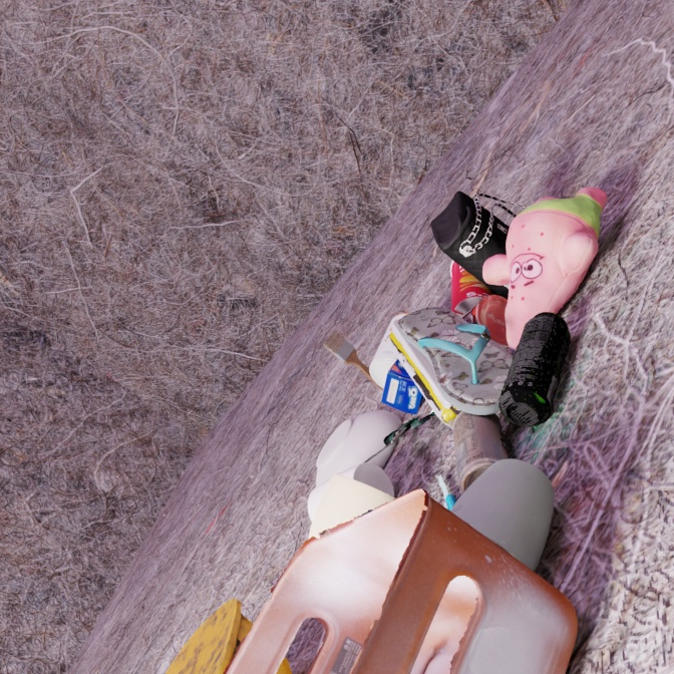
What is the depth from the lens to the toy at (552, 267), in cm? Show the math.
Edge pixels: (605, 193), (506, 340)
Actual size across the view ~ 21.2 cm
Apparent size = sqrt((605 - 506)**2 + (340 - 193)**2) = 177 px
Focal length ~ 920 px
Distance from the camera = focal length * actual size / apparent size = 920 * 21.2 / 177 = 110.2 cm
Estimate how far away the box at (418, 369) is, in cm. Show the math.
Edge pixels: (394, 317), (451, 427)
Actual size across the view ~ 15.2 cm
Apparent size = sqrt((451 - 394)**2 + (427 - 317)**2) = 124 px
Distance from the camera = focal length * actual size / apparent size = 920 * 15.2 / 124 = 112.8 cm
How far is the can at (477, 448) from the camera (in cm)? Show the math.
Edge pixels: (461, 412), (466, 489)
Actual size across the view ~ 7.9 cm
Apparent size = sqrt((466 - 461)**2 + (489 - 412)**2) = 77 px
Distance from the camera = focal length * actual size / apparent size = 920 * 7.9 / 77 = 94.4 cm
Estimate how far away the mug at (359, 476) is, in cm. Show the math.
Edge pixels: (307, 503), (391, 481)
Actual size across the view ~ 11.4 cm
Apparent size = sqrt((391 - 307)**2 + (503 - 481)**2) = 87 px
Distance from the camera = focal length * actual size / apparent size = 920 * 11.4 / 87 = 120.6 cm
